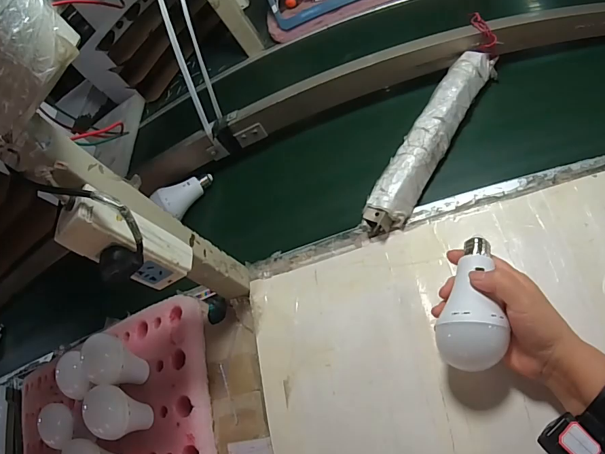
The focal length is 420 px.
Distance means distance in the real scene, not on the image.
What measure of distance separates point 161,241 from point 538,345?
0.34m

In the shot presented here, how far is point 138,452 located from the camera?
0.47m

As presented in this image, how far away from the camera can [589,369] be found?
0.864ft

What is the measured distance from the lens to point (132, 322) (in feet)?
1.88

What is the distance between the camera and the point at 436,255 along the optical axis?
442 millimetres

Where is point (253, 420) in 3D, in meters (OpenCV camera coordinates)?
(-0.067, 0.220, 0.451)

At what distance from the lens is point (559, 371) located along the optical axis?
28.3 cm

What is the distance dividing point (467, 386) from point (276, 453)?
226 mm

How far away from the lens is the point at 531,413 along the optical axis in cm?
31.8

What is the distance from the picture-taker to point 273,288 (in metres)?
0.52

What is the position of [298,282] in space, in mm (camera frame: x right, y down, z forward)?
(-5, 67, 503)

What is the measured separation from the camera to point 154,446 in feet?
1.52

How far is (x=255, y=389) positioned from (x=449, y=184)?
1.114ft

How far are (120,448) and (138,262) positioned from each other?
34.4 cm

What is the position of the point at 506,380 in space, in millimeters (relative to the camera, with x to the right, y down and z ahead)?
(192, 144, 342)

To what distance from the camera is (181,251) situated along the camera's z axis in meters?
0.39
